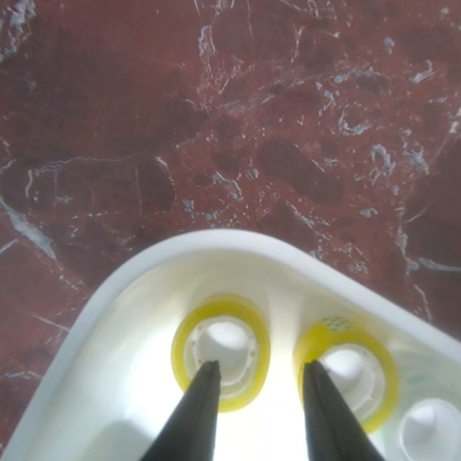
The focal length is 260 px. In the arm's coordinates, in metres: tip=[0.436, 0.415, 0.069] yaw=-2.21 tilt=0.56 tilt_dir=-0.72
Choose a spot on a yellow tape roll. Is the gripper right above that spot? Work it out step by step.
Yellow tape roll: at (244, 312)
Spot straight below the gripper: (259, 347)
Gap right in the image: about -0.007 m
Gap up in the image: about 0.015 m
Image right, in the arm's axes = (cos(yaw), sin(yaw)) = (cos(-2.21), sin(-2.21)) = (-0.597, -0.803)
Image up, in the arm's axes = (-sin(yaw), cos(yaw)) = (0.803, -0.597)
Move = gap right * image right + gap up * image up = -0.007 * (-0.597, -0.803) + 0.015 * (0.803, -0.597) = (0.016, -0.003) m
Goal = tip + move = (0.436, 0.415) + (0.016, -0.003) = (0.452, 0.412) m
Distance to move = sqrt(0.016^2 + (-0.003)^2) = 0.016 m
Lined up (within 0.02 m)? 0.016 < 0.02, so yes
